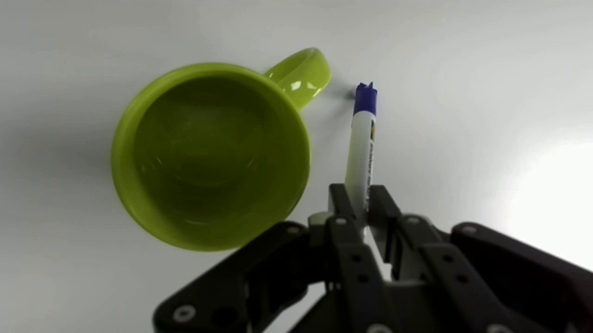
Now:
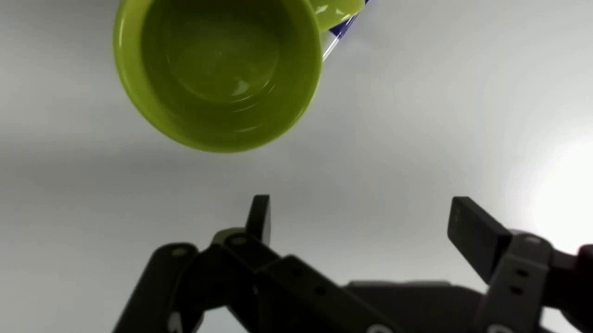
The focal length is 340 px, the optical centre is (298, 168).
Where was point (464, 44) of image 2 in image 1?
[420, 101]
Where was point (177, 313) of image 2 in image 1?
on the gripper
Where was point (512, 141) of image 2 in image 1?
[479, 179]
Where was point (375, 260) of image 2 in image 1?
hidden
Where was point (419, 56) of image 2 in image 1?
[382, 117]
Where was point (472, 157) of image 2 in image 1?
[446, 199]
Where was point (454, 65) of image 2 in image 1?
[414, 120]
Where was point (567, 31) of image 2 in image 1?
[508, 77]
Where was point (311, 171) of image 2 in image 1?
hidden
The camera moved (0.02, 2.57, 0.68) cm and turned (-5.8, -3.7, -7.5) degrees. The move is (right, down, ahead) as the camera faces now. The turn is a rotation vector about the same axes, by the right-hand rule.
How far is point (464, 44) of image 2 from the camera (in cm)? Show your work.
Match in image 1: (420, 101)
Lens distortion: small
With the camera's turn undone = (420, 101) rotated by (5.8, 3.7, 7.5) degrees = (459, 81)
Shift in y = 81 − 44 = 37 px
Pixels from centre = 81 − 168 = -87 px
Depth = (focal length × move down − pixels from centre × move ahead) / shift = (340 × 2.57 − (-87) × 0.68) / 37 = (873.8 − (-59.16)) / 37 = 932.96 / 37 = 25.2 cm
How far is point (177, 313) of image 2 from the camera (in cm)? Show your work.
Match in image 1: it moves with the camera, so can't triangulate
Estimated depth ≈ 8.6 cm
